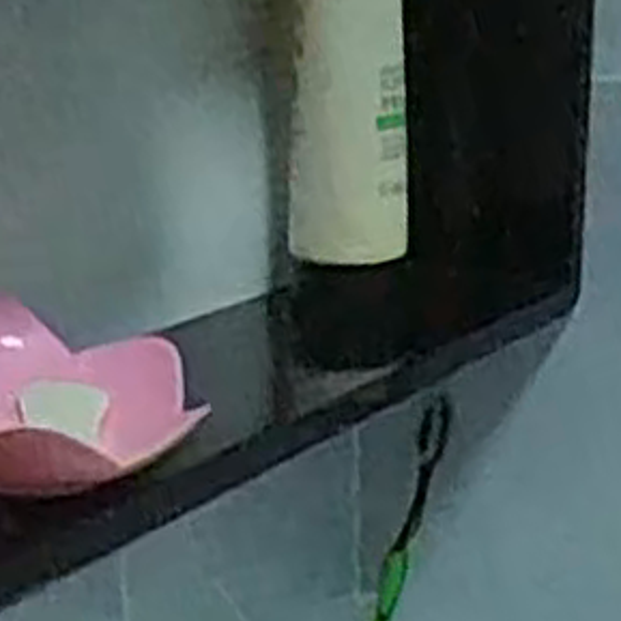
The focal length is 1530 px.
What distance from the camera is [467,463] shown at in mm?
739

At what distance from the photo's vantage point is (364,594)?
29.71 inches

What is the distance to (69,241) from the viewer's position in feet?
1.89

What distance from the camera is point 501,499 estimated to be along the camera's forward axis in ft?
2.46

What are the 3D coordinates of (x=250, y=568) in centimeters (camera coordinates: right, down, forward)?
(-2.8, 12.0, 71.0)

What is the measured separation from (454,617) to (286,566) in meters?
0.10

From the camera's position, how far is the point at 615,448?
0.74 metres

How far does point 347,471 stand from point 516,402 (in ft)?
0.29

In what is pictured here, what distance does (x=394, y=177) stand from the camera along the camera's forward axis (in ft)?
2.03

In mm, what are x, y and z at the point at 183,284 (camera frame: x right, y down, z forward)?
(-52, -10, 637)

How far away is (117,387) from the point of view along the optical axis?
479 mm

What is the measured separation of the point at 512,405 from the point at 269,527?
0.13 meters

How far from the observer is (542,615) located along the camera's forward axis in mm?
767

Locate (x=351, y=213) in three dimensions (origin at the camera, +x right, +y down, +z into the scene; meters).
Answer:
(0.016, -0.038, 0.610)

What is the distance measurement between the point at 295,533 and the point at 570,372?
0.15 m

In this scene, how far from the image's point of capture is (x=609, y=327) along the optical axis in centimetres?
70.5

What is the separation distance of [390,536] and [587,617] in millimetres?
114
